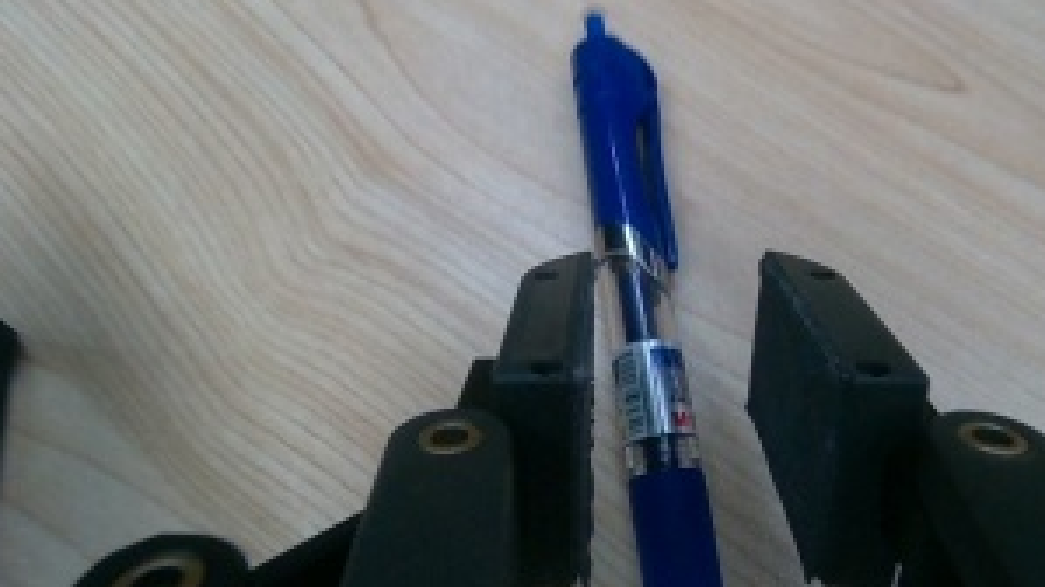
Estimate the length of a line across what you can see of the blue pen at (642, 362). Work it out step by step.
Real span ≈ 1.0 cm
Opposite edges: (614, 366), (680, 357)
Span in pixels = √((680 − 614)² + (366 − 357)²) = 67 px
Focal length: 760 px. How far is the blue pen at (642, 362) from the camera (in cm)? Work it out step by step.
Distance = focal length × real span / span in pixels = 760 × 1.0 / 67 = 11.3 cm
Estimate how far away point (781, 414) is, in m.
0.090
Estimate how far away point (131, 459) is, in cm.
12.2
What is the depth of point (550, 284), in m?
0.093
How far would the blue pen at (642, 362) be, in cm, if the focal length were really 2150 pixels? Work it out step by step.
Distance = focal length × real span / span in pixels = 2150 × 1.0 / 67 = 32.1 cm
